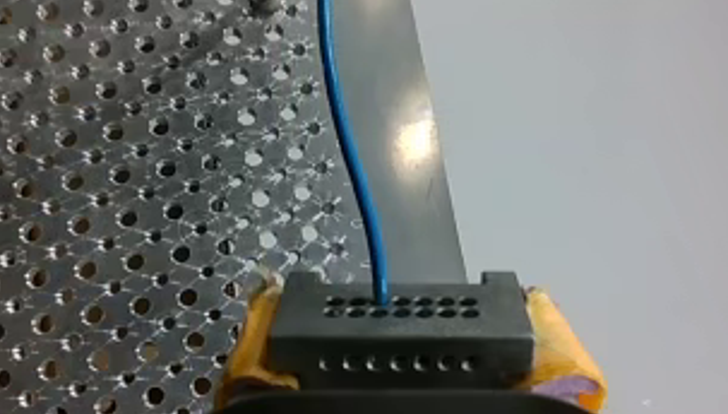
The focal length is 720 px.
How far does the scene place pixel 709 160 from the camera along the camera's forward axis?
1125 millimetres

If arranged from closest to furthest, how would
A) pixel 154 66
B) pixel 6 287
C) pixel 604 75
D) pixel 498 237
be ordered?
1. pixel 6 287
2. pixel 154 66
3. pixel 498 237
4. pixel 604 75

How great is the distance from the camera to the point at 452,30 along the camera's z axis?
107.9 centimetres

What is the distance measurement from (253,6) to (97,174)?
0.109m

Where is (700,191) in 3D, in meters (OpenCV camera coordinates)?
(0.524, -0.024, 1.114)

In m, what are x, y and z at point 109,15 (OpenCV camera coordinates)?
(-0.118, -0.089, 0.344)

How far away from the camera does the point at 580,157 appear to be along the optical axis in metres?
1.083

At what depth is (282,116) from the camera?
1.149 ft

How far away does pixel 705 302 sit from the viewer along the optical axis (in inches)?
42.73

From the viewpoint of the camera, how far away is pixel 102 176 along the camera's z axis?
0.331m

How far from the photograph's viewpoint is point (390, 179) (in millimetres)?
355

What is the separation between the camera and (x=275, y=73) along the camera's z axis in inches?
14.05

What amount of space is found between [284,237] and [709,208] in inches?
37.92

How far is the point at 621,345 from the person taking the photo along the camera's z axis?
41.29 inches

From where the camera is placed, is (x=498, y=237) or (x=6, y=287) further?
(x=498, y=237)

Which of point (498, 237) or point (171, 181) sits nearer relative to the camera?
point (171, 181)

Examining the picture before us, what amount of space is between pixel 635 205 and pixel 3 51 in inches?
37.44

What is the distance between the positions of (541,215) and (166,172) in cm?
80.0

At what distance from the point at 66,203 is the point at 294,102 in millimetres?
113

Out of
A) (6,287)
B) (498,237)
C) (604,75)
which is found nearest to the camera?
(6,287)

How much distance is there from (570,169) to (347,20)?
2.565ft

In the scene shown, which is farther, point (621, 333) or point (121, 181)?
point (621, 333)

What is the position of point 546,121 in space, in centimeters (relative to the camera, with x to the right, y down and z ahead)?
(27.5, -12.8, 108.2)
